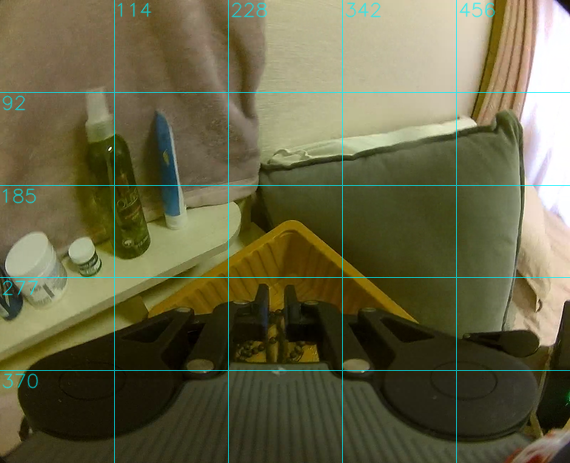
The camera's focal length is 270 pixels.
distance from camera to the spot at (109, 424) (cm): 3
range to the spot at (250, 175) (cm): 36
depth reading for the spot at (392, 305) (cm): 22
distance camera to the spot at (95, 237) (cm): 25
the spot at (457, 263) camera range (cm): 25
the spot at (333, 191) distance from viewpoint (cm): 31
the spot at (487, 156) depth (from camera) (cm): 22
